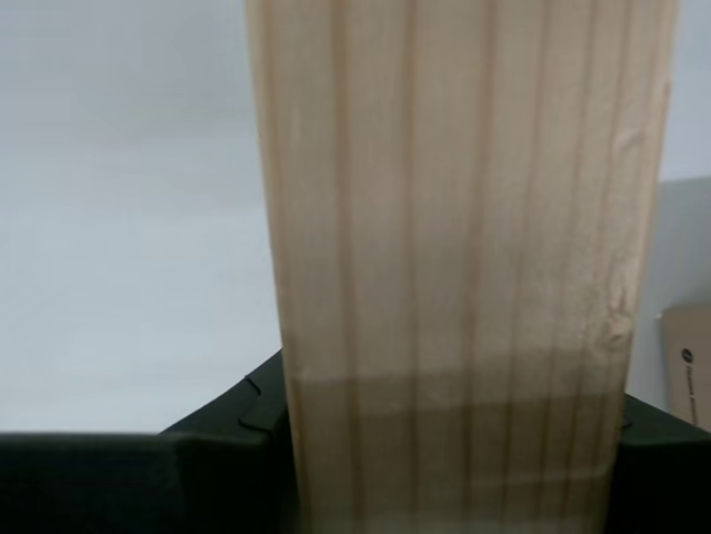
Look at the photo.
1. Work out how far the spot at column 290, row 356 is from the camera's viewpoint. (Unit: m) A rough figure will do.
0.06 metres
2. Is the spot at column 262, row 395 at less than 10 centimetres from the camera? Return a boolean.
True
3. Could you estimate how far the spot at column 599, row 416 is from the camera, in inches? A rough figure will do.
2 inches
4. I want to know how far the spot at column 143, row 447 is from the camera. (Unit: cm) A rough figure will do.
3 centimetres
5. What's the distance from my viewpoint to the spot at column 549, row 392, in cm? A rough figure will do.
6 centimetres
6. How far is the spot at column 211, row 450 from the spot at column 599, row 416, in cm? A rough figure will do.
5 centimetres
